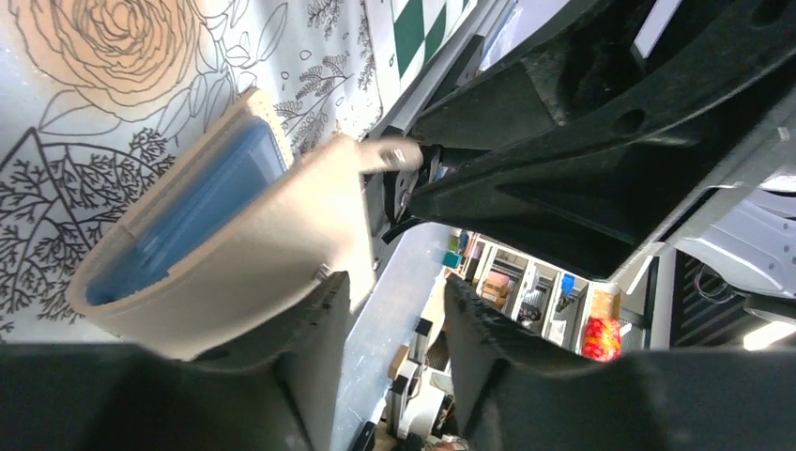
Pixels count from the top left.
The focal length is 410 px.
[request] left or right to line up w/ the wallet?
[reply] Left
